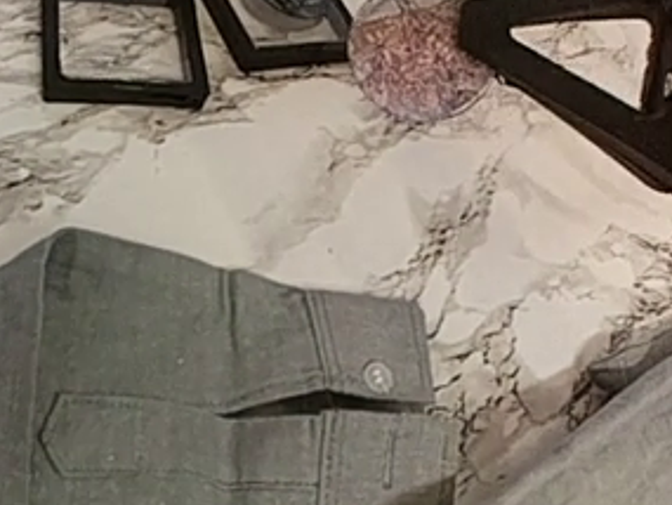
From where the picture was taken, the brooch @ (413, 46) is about 22.3 cm away.
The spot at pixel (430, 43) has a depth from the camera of 22.3 cm.
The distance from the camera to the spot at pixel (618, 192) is 42.9 cm.
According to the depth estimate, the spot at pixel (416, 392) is 29.6 cm from the camera.
